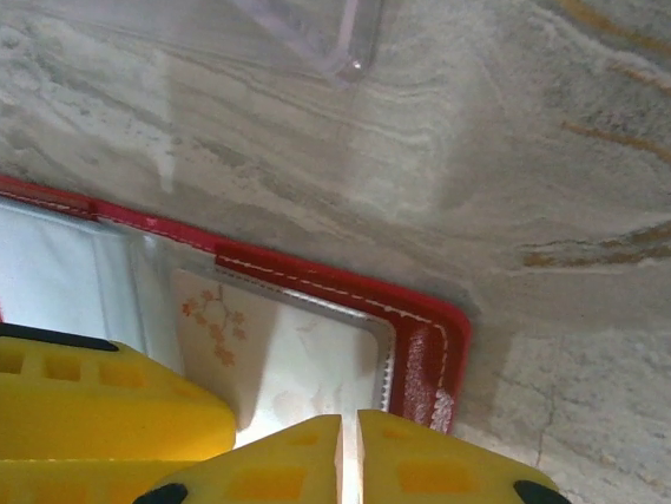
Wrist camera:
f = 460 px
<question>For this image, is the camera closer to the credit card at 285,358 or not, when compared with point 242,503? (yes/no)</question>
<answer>No</answer>
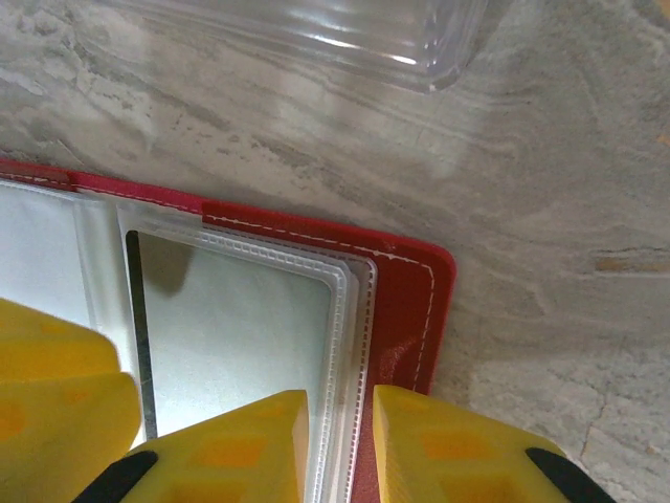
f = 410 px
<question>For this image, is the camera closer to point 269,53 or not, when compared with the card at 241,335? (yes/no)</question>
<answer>Yes</answer>
